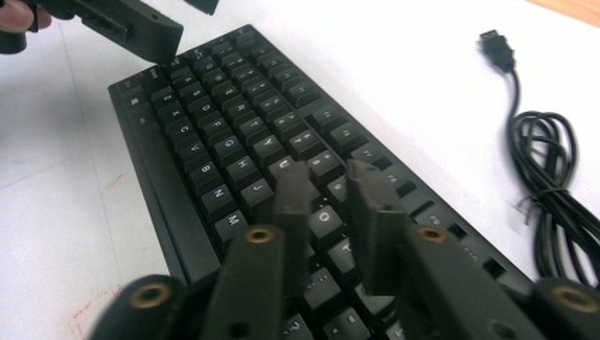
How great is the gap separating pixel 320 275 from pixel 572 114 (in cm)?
19.9

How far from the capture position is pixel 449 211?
14.2cm

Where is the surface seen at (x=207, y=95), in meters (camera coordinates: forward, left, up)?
(0.210, 0.063, 0.050)

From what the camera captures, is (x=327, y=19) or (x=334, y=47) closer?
(x=334, y=47)

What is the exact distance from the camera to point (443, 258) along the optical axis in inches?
2.45

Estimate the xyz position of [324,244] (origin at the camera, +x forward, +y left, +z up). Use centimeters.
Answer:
(13.9, -1.1, -3.4)

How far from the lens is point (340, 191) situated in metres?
0.153

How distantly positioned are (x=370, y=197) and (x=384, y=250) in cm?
1.4

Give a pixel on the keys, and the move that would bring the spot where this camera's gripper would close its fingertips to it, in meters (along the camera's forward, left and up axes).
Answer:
(239, 108), offset (0.087, 0.047, 0.046)

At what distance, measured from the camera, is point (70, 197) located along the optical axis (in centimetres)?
19.3

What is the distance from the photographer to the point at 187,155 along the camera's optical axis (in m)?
0.180

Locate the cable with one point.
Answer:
(552, 176)

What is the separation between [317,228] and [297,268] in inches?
2.61

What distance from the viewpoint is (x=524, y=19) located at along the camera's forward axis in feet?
0.869

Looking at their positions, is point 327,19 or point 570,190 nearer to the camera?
point 570,190

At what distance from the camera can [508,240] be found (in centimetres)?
15.4

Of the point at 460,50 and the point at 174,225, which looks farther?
the point at 460,50

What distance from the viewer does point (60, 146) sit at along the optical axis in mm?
221

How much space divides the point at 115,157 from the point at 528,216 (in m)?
0.253
